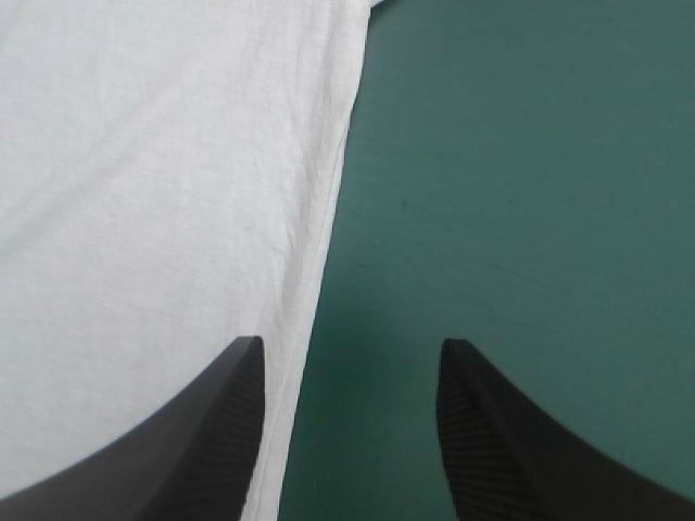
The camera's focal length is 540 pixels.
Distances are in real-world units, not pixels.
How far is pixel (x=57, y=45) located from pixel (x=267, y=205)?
126 millimetres

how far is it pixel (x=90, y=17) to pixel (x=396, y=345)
It's about 212 millimetres.

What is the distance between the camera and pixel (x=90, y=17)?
That's 258 millimetres.

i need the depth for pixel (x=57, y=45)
255 millimetres.

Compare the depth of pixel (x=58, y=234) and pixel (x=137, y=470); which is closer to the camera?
Pixel (x=137, y=470) is in front.

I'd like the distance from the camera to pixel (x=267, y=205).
The camera is 248 millimetres from pixel (x=267, y=205).

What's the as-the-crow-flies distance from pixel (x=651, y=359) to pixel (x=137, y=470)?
Around 251 millimetres.

